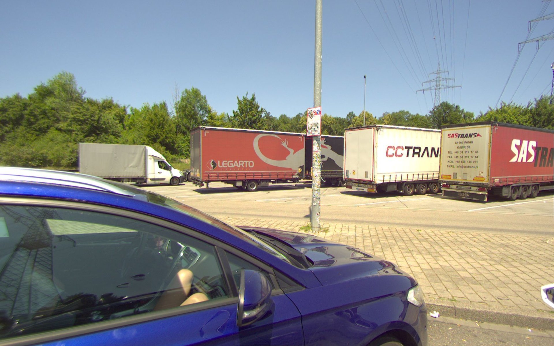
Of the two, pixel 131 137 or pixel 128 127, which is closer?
pixel 131 137

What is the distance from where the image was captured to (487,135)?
14.1m

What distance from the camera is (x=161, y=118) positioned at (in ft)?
123

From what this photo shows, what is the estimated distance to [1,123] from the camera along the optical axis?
37399mm

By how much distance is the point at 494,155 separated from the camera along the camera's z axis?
14505mm

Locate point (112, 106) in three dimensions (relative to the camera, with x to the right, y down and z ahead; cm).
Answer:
(-2549, -1006, 4361)

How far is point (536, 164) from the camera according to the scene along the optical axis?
17.2 meters

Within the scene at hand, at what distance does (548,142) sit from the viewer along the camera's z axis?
18.0 m

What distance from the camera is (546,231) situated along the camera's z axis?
7.34 metres

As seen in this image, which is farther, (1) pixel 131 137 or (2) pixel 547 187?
(1) pixel 131 137

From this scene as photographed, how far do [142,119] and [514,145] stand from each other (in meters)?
38.3

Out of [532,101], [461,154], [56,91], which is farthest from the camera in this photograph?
[56,91]

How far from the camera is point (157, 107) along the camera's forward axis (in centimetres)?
4242

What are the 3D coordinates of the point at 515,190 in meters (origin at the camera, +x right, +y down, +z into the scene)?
(13.41, 0.86, 16.14)

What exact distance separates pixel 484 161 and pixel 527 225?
6.99 metres

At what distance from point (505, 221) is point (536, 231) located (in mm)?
1931

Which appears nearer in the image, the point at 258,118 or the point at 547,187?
the point at 547,187

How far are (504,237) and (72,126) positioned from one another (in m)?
43.3

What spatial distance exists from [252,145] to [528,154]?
16609mm

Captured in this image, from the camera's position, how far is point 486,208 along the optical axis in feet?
40.4

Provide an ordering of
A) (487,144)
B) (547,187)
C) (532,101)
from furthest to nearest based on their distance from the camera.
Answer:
(532,101)
(547,187)
(487,144)

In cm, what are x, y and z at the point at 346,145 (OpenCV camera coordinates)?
(414, -174, 1756)

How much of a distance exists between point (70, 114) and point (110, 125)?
4603mm
